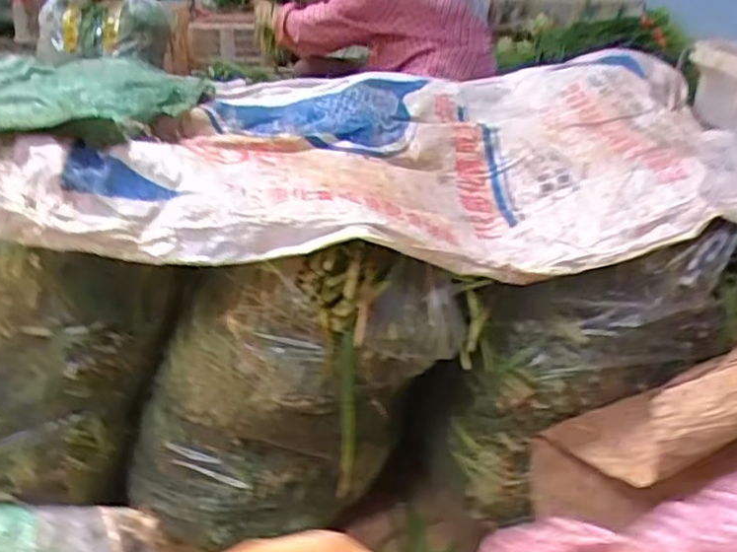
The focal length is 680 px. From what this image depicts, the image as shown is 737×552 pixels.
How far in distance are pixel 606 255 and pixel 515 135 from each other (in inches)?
10.59

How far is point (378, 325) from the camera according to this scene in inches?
27.50

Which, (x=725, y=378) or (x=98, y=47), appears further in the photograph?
(x=98, y=47)

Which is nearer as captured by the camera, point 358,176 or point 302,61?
point 358,176

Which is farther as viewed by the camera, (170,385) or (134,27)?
(134,27)

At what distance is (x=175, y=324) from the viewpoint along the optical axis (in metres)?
0.83

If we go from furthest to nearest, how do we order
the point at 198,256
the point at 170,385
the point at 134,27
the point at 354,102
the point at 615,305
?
the point at 134,27
the point at 354,102
the point at 170,385
the point at 615,305
the point at 198,256

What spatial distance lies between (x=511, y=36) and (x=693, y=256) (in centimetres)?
189.5

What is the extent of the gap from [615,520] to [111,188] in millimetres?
630

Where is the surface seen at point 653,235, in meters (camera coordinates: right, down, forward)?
(0.284, -0.041, 0.696)

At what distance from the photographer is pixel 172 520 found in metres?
0.86

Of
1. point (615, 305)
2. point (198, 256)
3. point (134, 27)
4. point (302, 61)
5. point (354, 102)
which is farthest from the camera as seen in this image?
point (134, 27)

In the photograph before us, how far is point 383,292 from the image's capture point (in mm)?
714

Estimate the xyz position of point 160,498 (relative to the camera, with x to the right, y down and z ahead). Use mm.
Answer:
(-268, 287, 867)

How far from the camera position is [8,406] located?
30.20 inches

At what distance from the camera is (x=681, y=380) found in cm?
68.9

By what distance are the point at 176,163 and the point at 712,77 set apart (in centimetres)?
81.1

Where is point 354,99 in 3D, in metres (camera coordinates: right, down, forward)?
(-0.020, -0.254, 0.978)

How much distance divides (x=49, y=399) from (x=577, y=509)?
612 mm

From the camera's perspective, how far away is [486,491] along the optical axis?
834 millimetres

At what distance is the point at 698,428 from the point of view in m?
0.63

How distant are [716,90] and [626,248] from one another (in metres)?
0.49

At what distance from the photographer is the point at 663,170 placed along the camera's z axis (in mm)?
745
